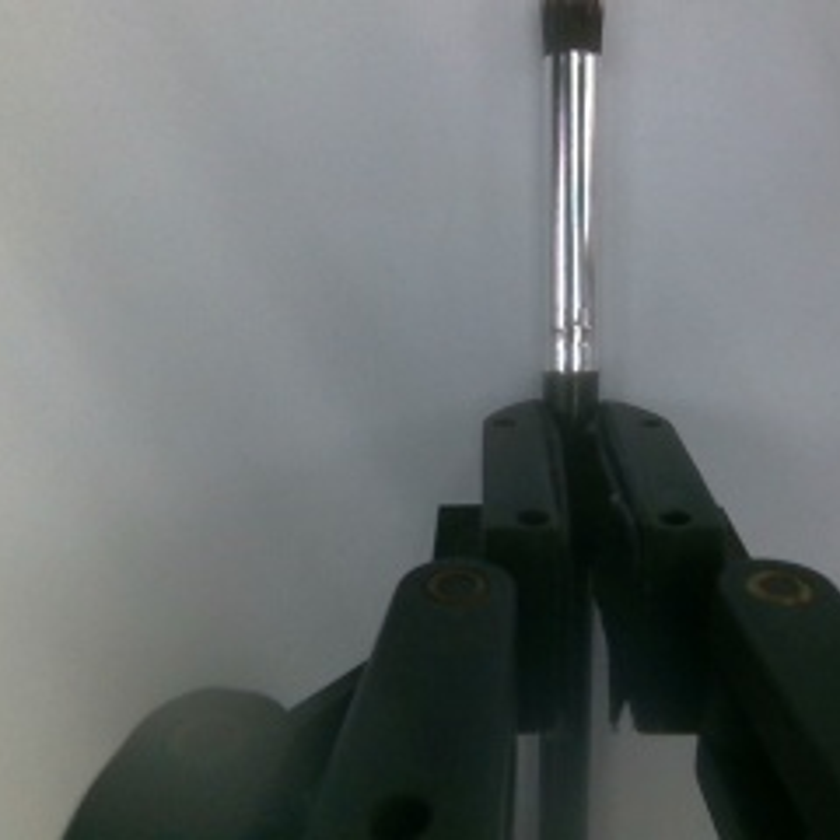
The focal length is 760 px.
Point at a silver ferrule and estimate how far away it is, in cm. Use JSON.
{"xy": [572, 64], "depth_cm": 9.8}
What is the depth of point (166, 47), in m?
0.100
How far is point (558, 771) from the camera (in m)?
0.097
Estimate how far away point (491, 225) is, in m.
0.103
